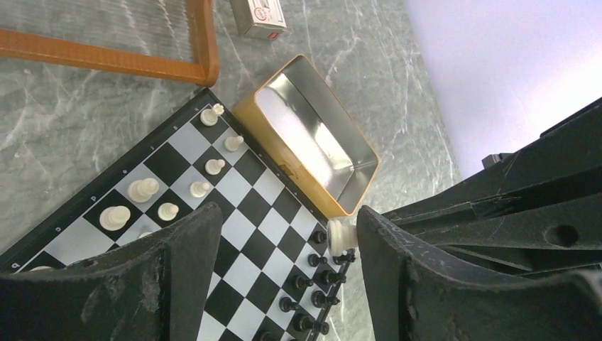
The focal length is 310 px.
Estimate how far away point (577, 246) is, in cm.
10.8
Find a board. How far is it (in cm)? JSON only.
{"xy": [272, 219], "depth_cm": 34.8}
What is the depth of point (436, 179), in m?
0.65
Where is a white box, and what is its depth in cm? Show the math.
Position in the image: (258, 13)
Opposite edges: (235, 19), (284, 19)
Span in pixels = 284 - 235 = 49 px
True span ≈ 6.3 cm
Distance from the camera = focal length × true span / span in pixels = 310 × 6.3 / 49 = 39.9 cm
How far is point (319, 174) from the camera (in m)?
0.43
